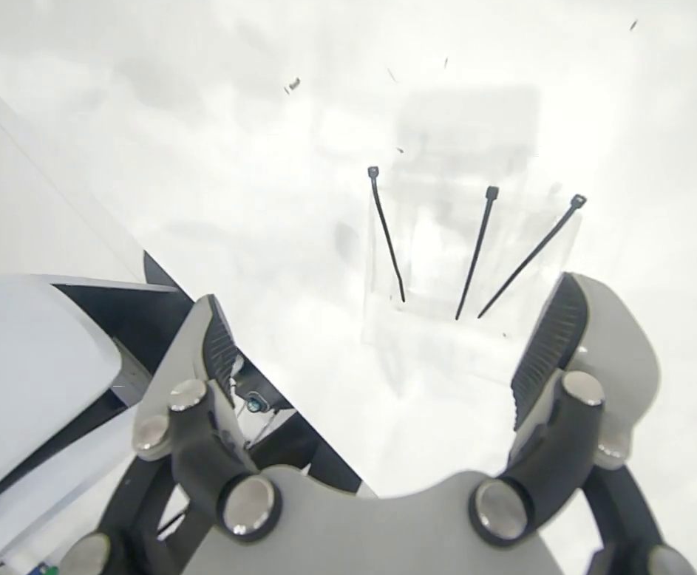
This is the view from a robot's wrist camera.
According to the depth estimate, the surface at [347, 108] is 0.186 m from the camera.
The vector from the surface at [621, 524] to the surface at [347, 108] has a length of 0.203 m.
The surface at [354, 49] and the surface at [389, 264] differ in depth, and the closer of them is the surface at [354, 49].
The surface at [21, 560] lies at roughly 4.424 m from the camera.
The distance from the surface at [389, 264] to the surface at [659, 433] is 0.186 m.
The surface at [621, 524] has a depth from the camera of 0.065 m.
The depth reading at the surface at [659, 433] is 0.179 m.
